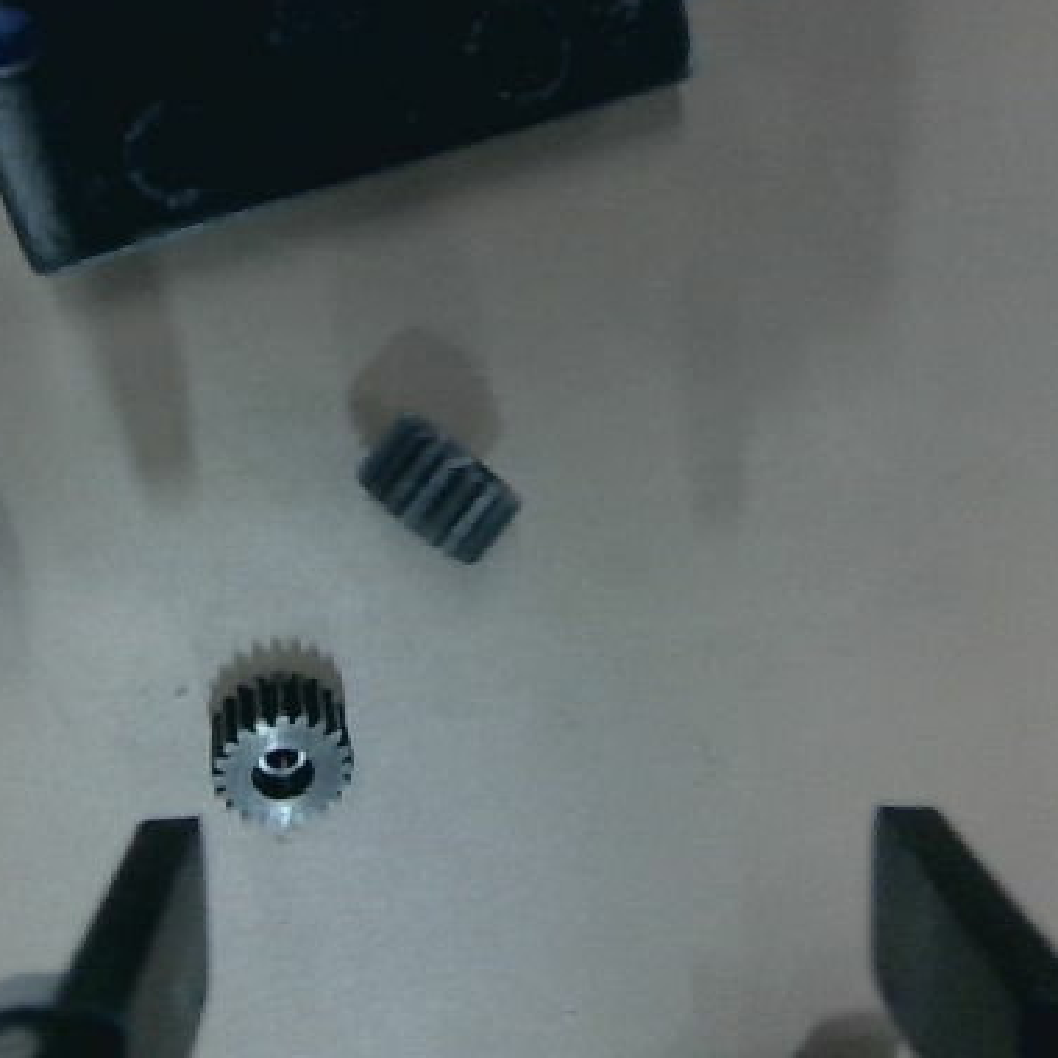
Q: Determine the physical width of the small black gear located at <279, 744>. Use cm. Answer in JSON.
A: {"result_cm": 2.1}
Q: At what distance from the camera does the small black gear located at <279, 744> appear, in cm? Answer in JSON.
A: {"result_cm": 19.7}
